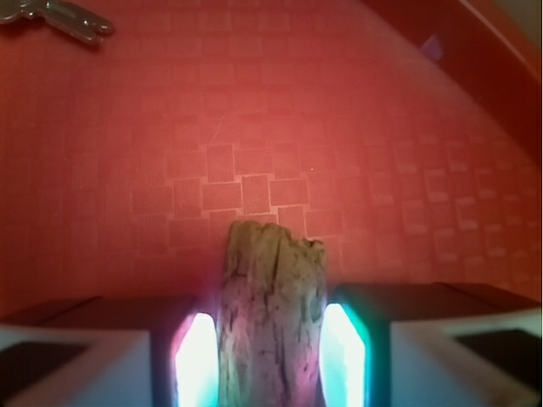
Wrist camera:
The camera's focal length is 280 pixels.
Prompt: From the camera's point of view, is the surface at column 538, row 258 more than 18 cm away? Reply YES or NO.
Response: NO.

